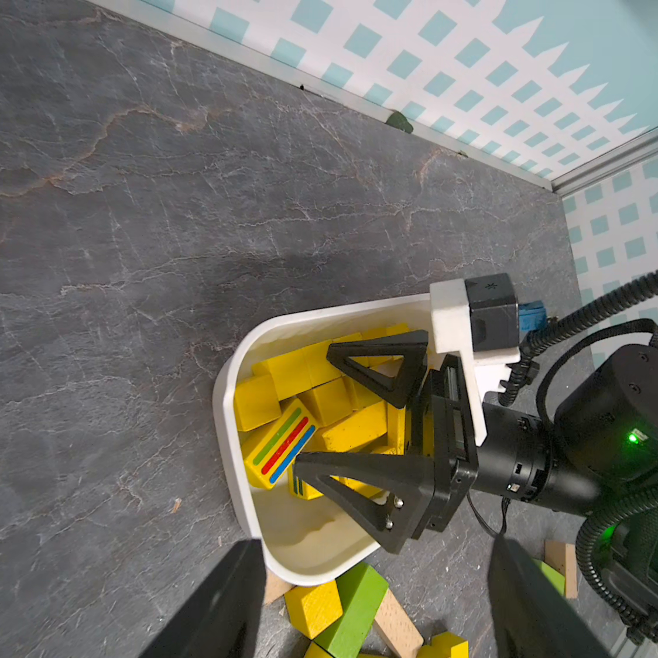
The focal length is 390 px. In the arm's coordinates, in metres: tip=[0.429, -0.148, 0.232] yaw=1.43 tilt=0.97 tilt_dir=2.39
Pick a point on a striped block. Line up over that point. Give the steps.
Striped block: pixel (283, 440)
Going straight down, the gripper lands at: (160, 498)
Gap right in the picture ≈ 0.068 m
Gap up in the picture ≈ 0.035 m
Picture right, in the arm's axes = (cos(yaw), sin(yaw)) = (cos(1.43), sin(1.43)) = (0.140, 0.990)
Picture up, in the arm's axes = (-sin(yaw), cos(yaw)) = (-0.990, 0.140)
Move = gap right × picture right + gap up × picture up = 0.068 × (0.140, 0.990) + 0.035 × (-0.990, 0.140) = (-0.025, 0.072) m
Target = tip + move = (0.429, -0.148) + (-0.025, 0.072) = (0.404, -0.076) m
Length of the move = √((-0.025)² + 0.072²) = 0.076 m
Lined up before moving (within 0.02 m)? 0.076 ≥ 0.02, so no
